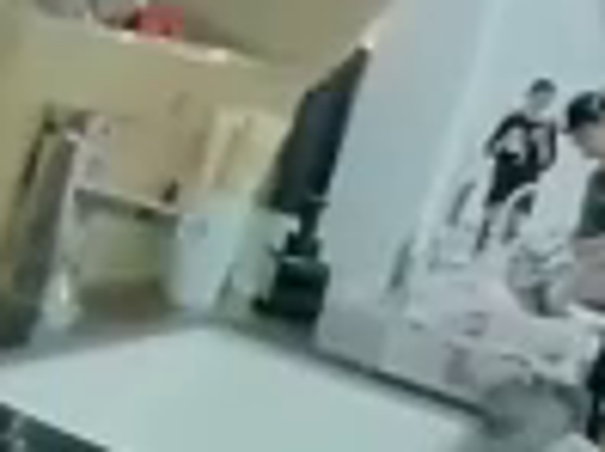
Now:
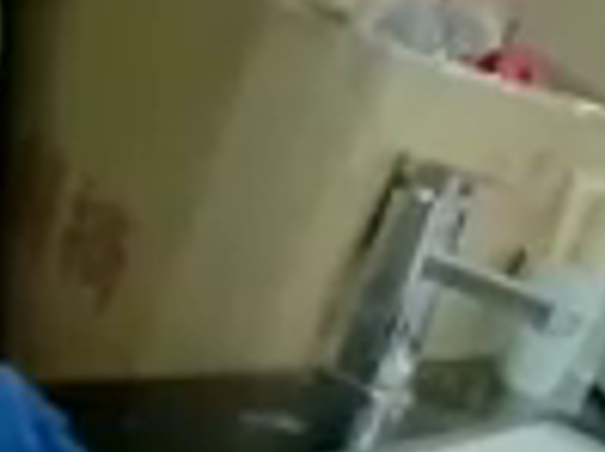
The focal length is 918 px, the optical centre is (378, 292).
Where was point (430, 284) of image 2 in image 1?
[90, 215]
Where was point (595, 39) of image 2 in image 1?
out of view
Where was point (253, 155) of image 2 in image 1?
out of view
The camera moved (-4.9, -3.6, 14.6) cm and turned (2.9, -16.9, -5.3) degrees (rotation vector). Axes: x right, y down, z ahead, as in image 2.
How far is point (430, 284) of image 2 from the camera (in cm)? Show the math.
In image 1: (90, 215)
Lens distortion: too large to triangulate
Depth by eye ~ 64.4 cm
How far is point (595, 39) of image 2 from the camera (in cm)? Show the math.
In image 1: out of view, so can't triangulate
Depth by eye ~ 107.2 cm
